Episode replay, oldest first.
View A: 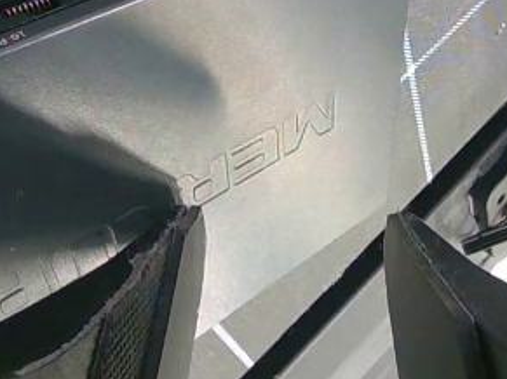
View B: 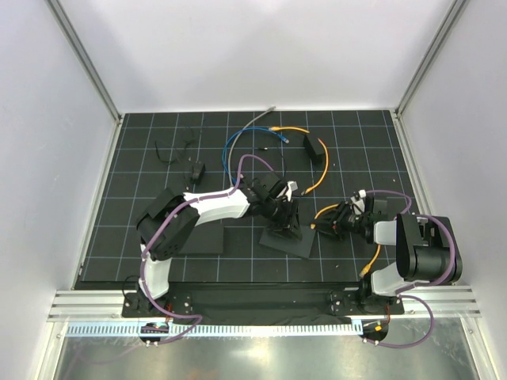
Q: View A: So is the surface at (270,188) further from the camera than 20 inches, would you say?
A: No
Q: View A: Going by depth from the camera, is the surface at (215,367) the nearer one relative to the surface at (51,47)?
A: No
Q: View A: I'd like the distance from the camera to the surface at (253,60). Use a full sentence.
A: Measured from the camera, the surface at (253,60) is 5.5 inches away.
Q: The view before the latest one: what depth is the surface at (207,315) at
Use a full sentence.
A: The depth of the surface at (207,315) is 7.2 inches.
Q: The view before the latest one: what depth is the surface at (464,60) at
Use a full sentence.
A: From the look of it, the surface at (464,60) is 9.8 inches from the camera.
